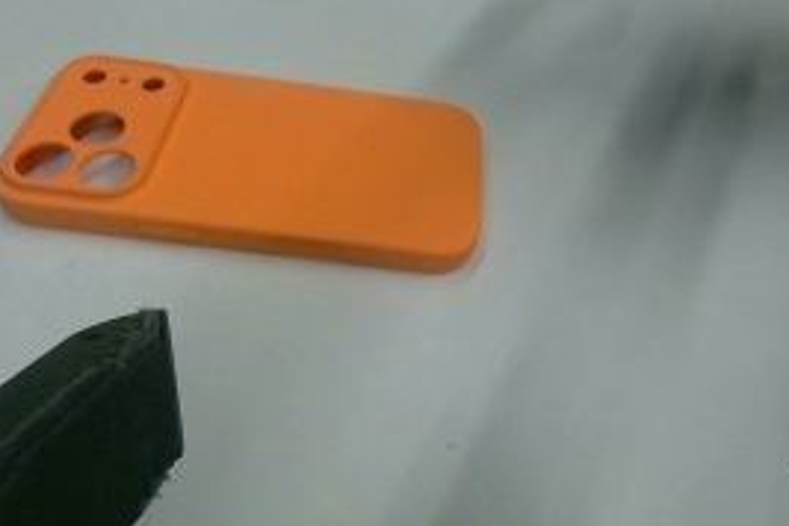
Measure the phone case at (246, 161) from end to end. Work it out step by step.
Actual size ≈ 15.0 cm
Endpoints: (14, 133), (481, 190)
Apparent size = √((481 − 14)² + (190 − 133)²) = 470 px
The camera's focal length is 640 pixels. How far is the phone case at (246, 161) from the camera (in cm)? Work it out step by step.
Distance from the camera = focal length × actual size / apparent size = 640 × 15.0 / 470 = 20.4 cm
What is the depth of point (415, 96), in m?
0.260
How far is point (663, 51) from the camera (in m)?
0.304
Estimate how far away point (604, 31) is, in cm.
30.7
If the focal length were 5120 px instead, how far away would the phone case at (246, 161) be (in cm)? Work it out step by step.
Distance from the camera = focal length × actual size / apparent size = 5120 × 15.0 / 470 = 163.4 cm
